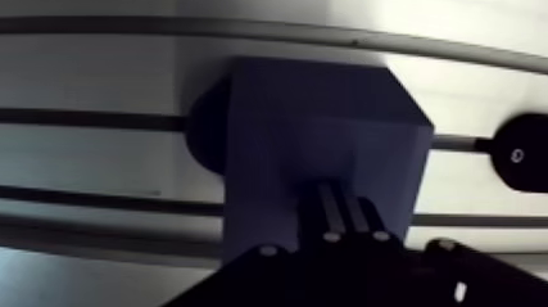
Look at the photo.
Of the spot at 91,148 and the blue block seen at 322,134, the more distant from the viewpoint is the spot at 91,148.
Of the spot at 232,210 and the spot at 90,64, the more distant from the viewpoint is the spot at 90,64.
Of the spot at 463,224 and the spot at 227,10, the more distant from the viewpoint is the spot at 463,224.
The distance from the camera to the spot at 285,84 comes out to 8 inches.
The distance between the lens and the spot at 102,62 is 9 inches.
